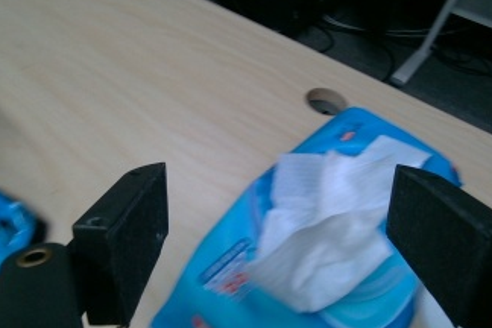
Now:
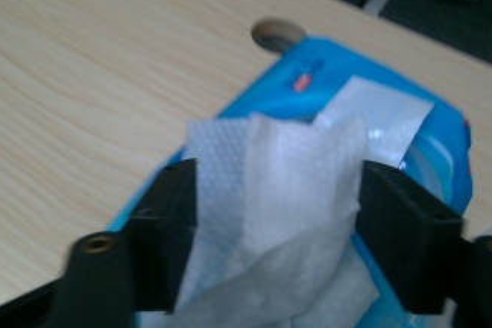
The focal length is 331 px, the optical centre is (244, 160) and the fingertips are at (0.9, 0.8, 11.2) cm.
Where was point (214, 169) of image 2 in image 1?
[293, 182]
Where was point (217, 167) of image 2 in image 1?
[295, 181]
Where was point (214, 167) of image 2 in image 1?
[293, 181]
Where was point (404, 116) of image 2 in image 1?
[412, 160]
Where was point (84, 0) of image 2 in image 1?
[187, 68]
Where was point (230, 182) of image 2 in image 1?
[303, 187]
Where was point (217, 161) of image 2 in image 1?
[295, 178]
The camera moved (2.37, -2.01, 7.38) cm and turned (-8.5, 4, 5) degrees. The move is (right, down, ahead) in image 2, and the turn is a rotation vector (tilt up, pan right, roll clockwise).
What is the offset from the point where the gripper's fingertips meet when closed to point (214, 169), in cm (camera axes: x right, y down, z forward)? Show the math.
Same point in image 1: (293, 182)
Lens distortion: small
Corrected for the turn = (293, 182) rotated by (8.5, -4, -5) degrees = (269, 130)
Disparity in x = 269 - 214 = 55 px
Pixels from centre = 269 - 244 = 25 px
Depth = (focal length × move right - pixels from centre × move ahead) / disparity = (331 × 2.37 - 25 × 7.38) / 55 = (784.47 - 184.5) / 55 = 599.97 / 55 = 10.9 cm
Right of the camera = (x - centre x) × depth / focal length = (214 - 244) × 10.9 / 331 = -1.0 cm
Down from the camera = (y - centre y) × depth / focal length = (169 - 160) × 10.9 / 331 = 0.3 cm
From the fingertips = (right, down, depth) - fingertips = (-1.0, 0.3, 10.9) - (0.9, 0.8, 11.2) = (-1.9, -0.5, -0.3) cm
Between the fingers? yes
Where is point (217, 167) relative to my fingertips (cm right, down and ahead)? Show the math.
Same point in image 1: (295, 181)
Lens distortion: small
Corrected for the turn = (295, 181) rotated by (8.5, -4, -5) degrees = (271, 128)
Disparity in x = 271 - 217 = 54 px
Pixels from centre = 271 - 244 = 27 px
Depth = (focal length × move right - pixels from centre × move ahead) / disparity = (331 × 2.37 - 27 × 7.38) / 54 = (784.47 - 199.26) / 54 = 585.21 / 54 = 10.8 cm
Right of the camera = (x - centre x) × depth / focal length = (217 - 244) × 10.8 / 331 = -0.9 cm
Down from the camera = (y - centre y) × depth / focal length = (167 - 160) × 10.8 / 331 = 0.2 cm
From the fingertips = (right, down, depth) - fingertips = (-0.9, 0.2, 10.8) - (0.9, 0.8, 11.2) = (-1.8, -0.6, -0.4) cm
Between the fingers? yes
